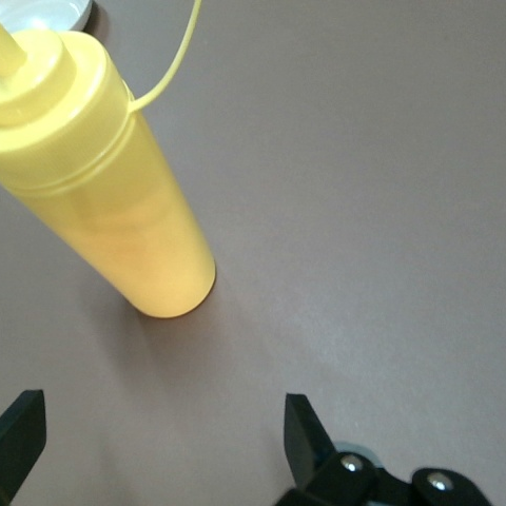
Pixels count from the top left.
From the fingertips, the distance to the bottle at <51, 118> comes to 11 centimetres.
